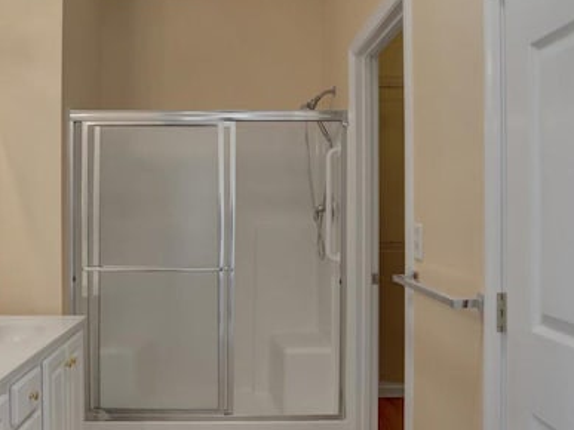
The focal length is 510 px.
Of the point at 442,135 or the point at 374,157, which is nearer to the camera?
the point at 442,135

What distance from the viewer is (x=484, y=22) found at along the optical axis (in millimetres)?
1320

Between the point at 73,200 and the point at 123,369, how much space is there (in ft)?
3.38

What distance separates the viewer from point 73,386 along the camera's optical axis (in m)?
2.34

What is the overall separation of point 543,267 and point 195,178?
2.17 meters

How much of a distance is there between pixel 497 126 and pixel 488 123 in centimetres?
3

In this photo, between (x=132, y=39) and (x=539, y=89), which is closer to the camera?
(x=539, y=89)

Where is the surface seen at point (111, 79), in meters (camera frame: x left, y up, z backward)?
(1.29, 1.00, -3.63)

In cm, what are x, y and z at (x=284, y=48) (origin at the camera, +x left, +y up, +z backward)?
(3, 122, -375)

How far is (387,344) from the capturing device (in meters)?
3.88

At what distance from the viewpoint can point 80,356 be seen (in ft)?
8.13

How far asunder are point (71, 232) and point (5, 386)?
4.37 feet

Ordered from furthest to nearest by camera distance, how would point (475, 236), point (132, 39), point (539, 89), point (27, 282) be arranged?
point (132, 39), point (27, 282), point (475, 236), point (539, 89)

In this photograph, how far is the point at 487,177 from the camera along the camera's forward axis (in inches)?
51.2

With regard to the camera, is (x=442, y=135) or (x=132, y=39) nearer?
(x=442, y=135)

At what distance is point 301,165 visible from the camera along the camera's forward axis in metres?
3.08

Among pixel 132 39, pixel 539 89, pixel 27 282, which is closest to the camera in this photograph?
pixel 539 89

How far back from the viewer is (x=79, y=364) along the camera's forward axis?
2.44 meters

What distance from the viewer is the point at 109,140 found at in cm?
287

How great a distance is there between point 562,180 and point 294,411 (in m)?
2.35

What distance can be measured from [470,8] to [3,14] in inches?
94.1

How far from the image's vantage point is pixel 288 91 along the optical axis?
3.77 metres

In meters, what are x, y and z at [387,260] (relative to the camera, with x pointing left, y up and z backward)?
(-0.73, -0.33, -3.86)
